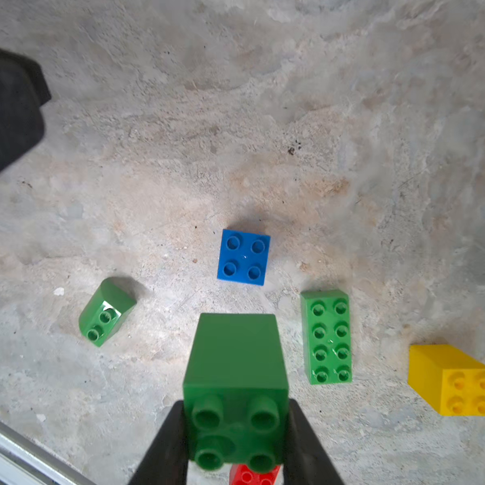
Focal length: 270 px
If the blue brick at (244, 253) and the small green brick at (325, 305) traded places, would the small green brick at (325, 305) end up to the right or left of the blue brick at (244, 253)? left
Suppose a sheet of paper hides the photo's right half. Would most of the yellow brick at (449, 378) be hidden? yes
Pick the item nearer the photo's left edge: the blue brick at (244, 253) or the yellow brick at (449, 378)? the blue brick
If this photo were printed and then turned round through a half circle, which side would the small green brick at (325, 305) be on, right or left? left
